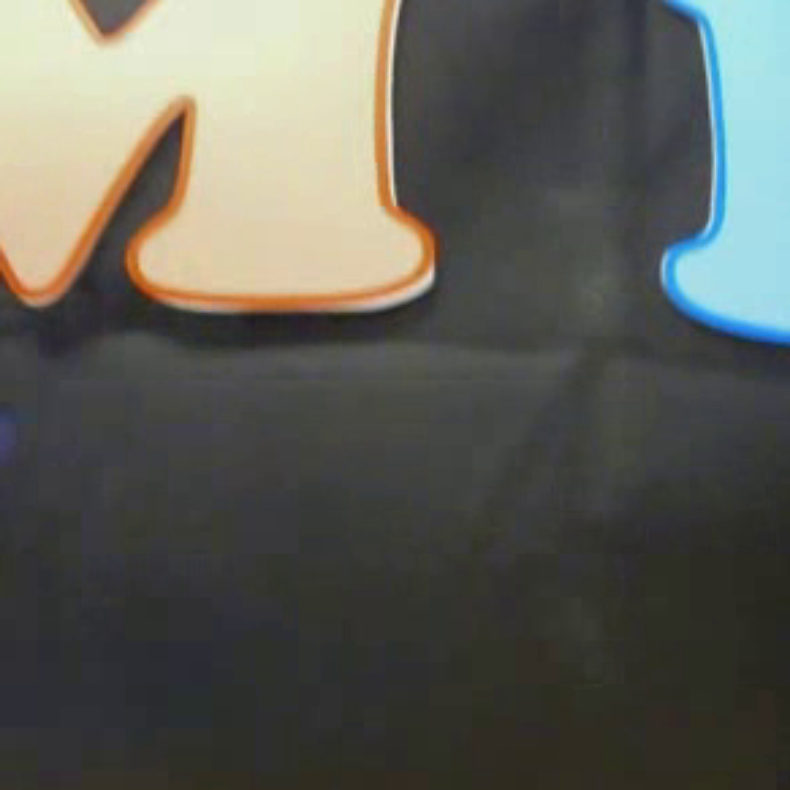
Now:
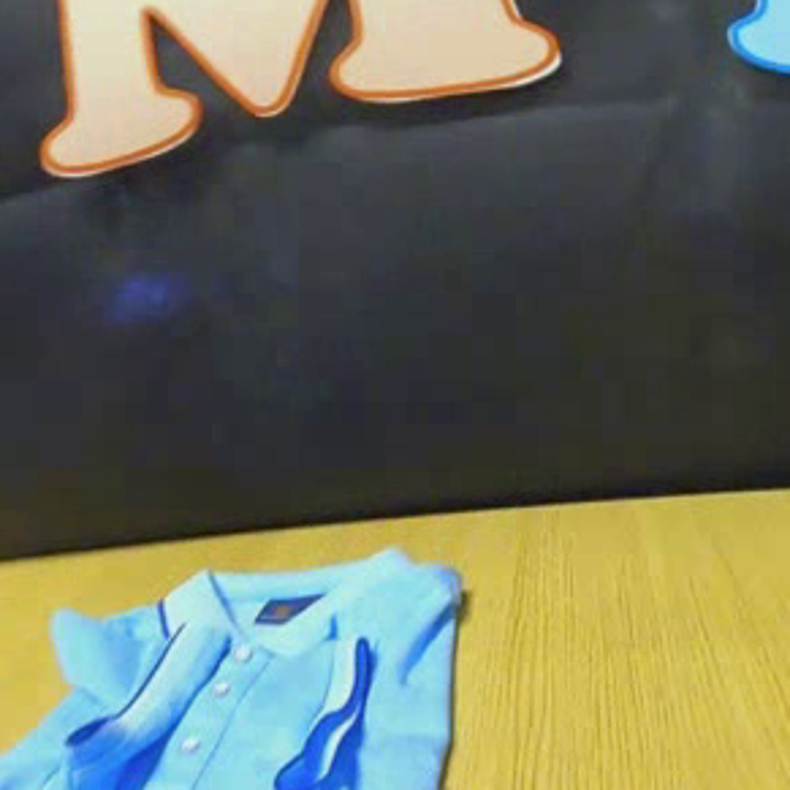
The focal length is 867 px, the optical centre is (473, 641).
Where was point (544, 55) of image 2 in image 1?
[413, 265]
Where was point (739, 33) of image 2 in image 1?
[675, 263]
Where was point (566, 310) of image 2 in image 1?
[369, 631]
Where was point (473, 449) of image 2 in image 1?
[226, 788]
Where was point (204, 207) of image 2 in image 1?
out of view
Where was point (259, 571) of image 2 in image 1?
out of view
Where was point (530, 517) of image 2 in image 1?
out of view
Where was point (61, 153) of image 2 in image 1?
out of view
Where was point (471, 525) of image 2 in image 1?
out of view
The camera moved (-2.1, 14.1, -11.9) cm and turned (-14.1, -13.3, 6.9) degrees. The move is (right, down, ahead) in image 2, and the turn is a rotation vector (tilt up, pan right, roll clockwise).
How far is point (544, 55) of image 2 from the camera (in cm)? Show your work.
In image 1: (413, 265)
Lens distortion: too large to triangulate
Depth by eye ≈ 44.0 cm
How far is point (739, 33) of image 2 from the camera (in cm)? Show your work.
In image 1: (675, 263)
Lens distortion: too large to triangulate
Depth by eye ≈ 42.6 cm
